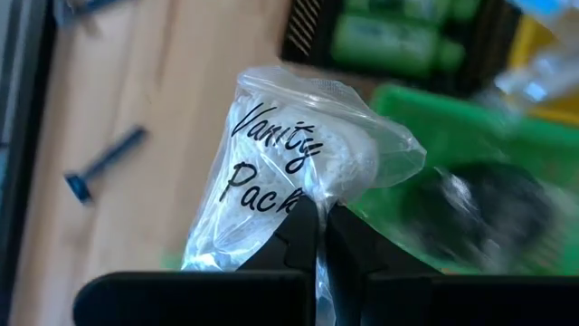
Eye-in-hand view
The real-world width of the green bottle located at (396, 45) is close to 0.041 m.
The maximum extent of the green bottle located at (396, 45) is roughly 0.102 m.
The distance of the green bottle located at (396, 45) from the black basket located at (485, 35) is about 0.065 m.
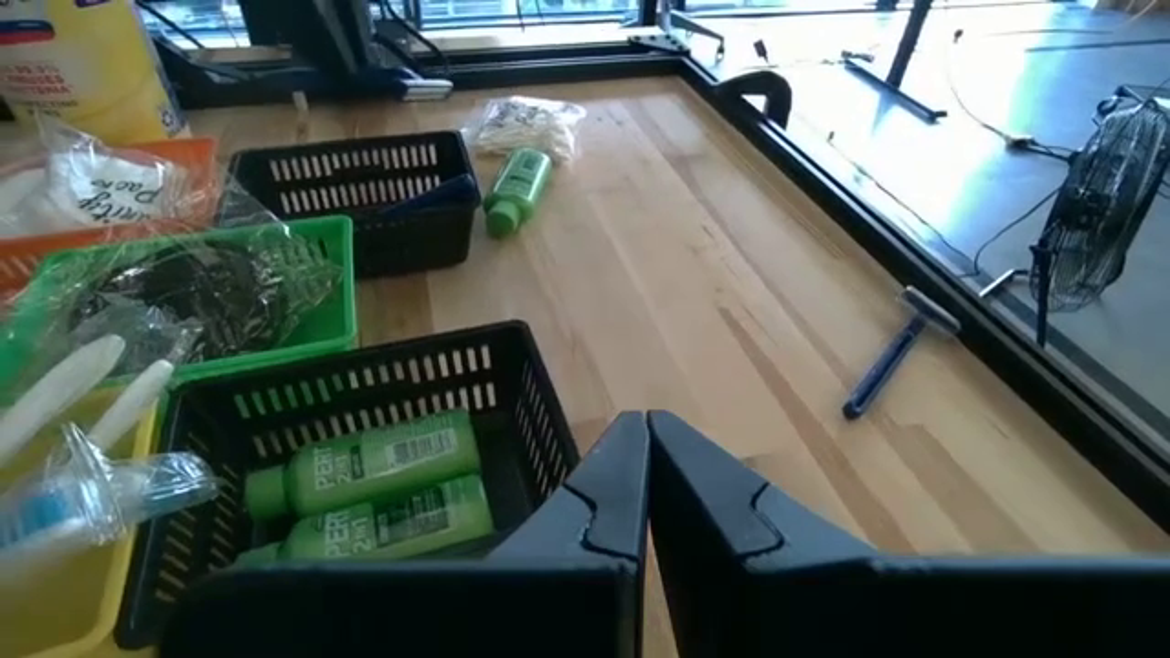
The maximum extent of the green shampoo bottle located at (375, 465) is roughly 0.099 m.
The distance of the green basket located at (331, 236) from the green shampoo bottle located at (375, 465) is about 0.153 m.
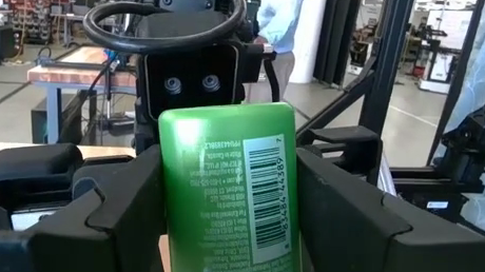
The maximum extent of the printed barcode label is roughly 0.032 m.
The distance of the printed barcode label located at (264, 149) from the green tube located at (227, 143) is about 0.010 m.
